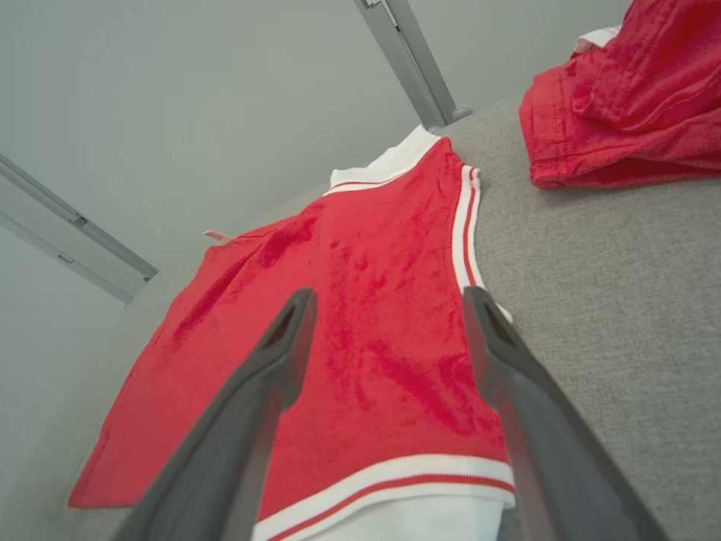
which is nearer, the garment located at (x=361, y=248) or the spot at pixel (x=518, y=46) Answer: garment located at (x=361, y=248)
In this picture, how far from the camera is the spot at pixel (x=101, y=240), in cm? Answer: 107.2
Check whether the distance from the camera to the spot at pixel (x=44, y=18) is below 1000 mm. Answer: Yes
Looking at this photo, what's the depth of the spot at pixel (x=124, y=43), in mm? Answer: 680
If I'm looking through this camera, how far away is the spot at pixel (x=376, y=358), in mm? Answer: 218
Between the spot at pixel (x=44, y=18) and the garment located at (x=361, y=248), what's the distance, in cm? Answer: 81.6
